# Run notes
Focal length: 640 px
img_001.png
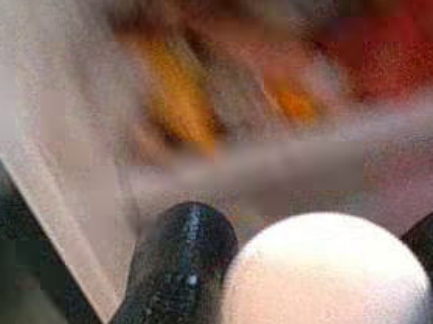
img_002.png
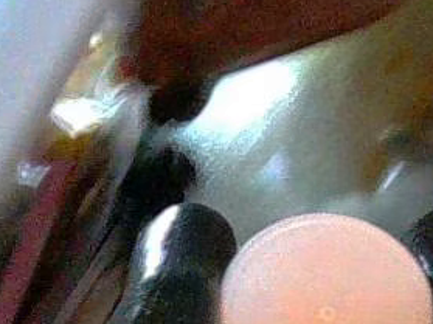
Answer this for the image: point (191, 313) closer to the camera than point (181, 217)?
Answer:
Yes
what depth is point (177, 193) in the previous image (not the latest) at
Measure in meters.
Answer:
About 0.511 m
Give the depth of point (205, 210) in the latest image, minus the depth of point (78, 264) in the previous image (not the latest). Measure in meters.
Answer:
-0.245 m
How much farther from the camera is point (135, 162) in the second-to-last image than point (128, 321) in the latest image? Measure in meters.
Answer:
0.434 m
